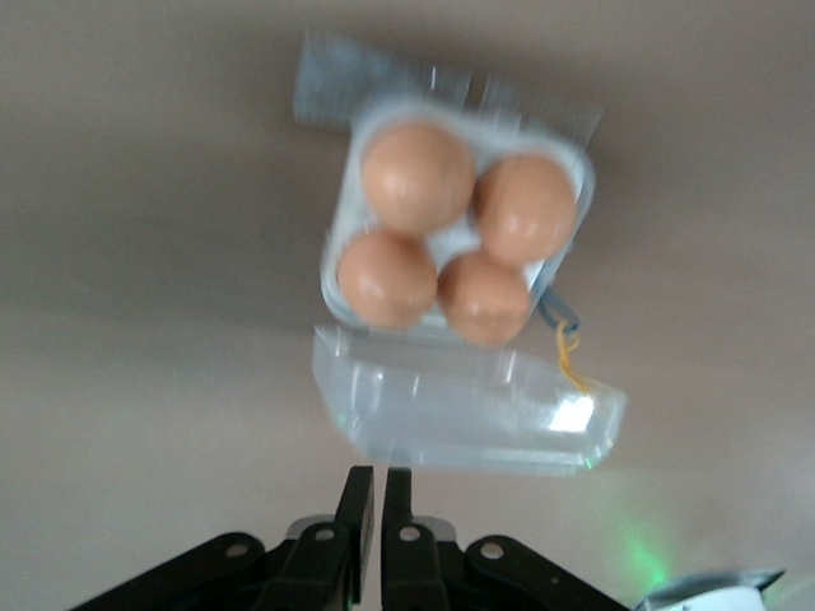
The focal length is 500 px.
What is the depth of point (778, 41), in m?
0.223
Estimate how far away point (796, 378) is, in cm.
39.4
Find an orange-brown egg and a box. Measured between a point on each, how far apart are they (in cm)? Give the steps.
Orange-brown egg: at (484, 299), depth ≈ 22.7 cm
Box: at (573, 161), depth ≈ 22.5 cm
Difference in the image plane ≈ 7.5 cm
Depth difference = 22.7 - 22.5 = 0.2 cm
Total distance = sqrt(difference in the image plane^2 + depth difference^2) = sqrt(7.5^2 + 0.2^2) = 7.5 cm
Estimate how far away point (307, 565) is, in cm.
10.3
